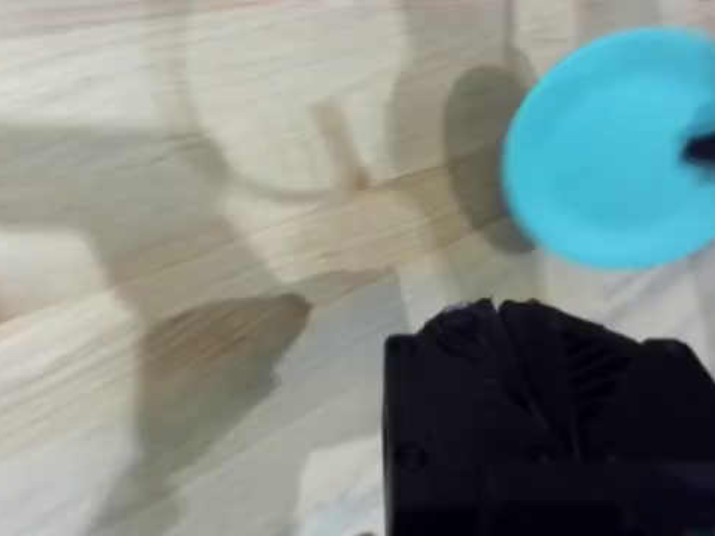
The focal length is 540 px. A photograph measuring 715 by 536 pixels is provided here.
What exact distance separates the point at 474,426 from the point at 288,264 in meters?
0.141

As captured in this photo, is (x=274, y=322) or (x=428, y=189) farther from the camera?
(x=428, y=189)

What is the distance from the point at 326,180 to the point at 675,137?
16.9 cm

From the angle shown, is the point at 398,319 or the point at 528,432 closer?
the point at 528,432

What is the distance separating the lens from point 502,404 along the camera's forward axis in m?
0.142

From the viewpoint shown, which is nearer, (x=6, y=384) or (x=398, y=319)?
(x=6, y=384)

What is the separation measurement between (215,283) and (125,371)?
4.9cm

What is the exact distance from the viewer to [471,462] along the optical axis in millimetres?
124

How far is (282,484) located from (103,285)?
12.3 cm

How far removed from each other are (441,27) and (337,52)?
0.230ft

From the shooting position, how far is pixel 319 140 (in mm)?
258

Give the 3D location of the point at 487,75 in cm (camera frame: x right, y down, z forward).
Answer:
(7.6, -11.2, 31.4)

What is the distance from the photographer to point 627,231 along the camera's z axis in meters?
0.279

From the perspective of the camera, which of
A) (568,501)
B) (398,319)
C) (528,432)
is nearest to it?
(568,501)

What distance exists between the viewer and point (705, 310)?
1.521ft

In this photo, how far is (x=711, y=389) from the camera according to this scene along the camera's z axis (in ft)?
0.470

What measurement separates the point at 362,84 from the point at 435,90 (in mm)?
47

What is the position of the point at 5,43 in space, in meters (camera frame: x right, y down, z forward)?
(-0.121, -0.077, 0.190)

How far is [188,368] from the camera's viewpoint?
231 mm

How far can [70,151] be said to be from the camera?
0.203 meters

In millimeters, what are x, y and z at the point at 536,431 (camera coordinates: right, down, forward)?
(45, 41, 133)

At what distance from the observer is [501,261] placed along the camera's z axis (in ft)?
1.072

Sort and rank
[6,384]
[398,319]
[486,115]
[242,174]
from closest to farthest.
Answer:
1. [6,384]
2. [242,174]
3. [398,319]
4. [486,115]
